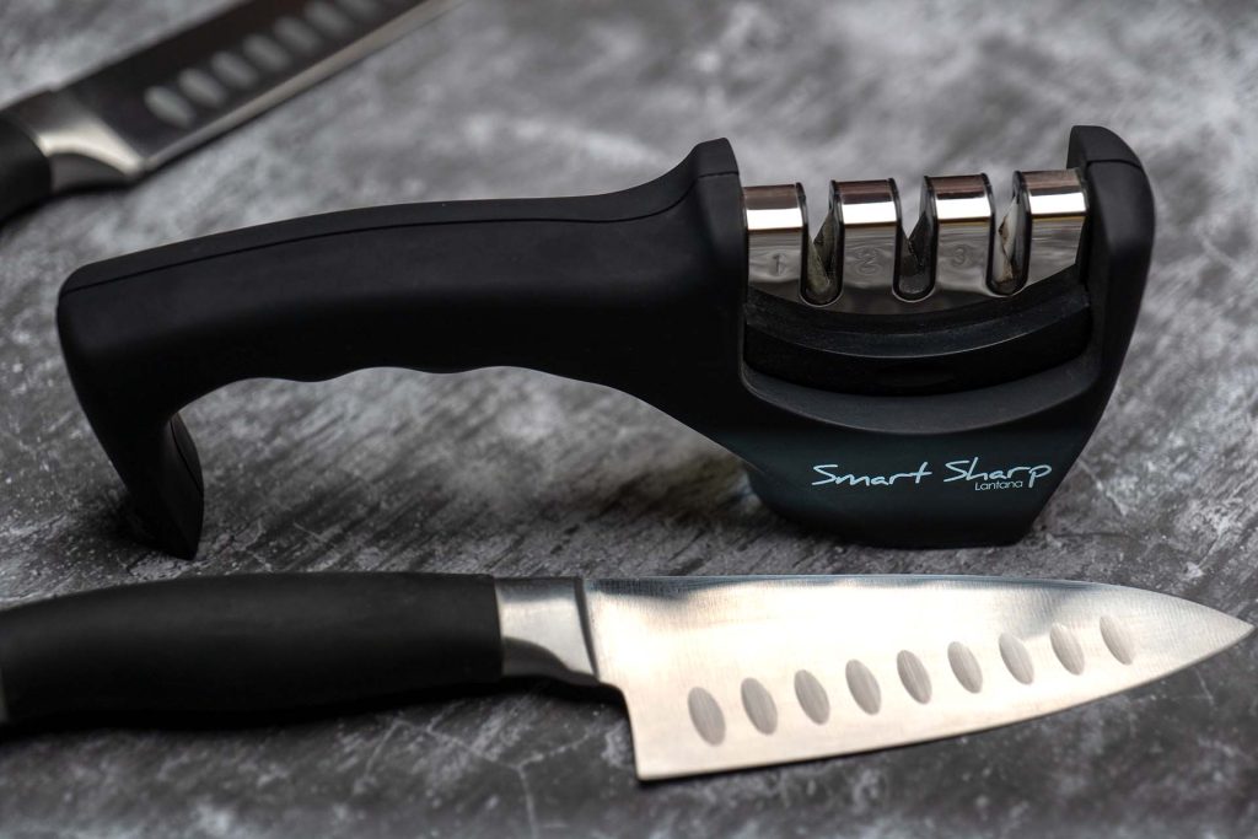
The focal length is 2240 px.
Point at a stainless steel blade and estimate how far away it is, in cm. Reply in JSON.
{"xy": [855, 657], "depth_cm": 40.8}
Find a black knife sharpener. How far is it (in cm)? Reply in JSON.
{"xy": [670, 331], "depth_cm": 40.4}
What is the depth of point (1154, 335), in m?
0.487
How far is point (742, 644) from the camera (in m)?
0.409
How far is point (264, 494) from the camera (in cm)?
45.3
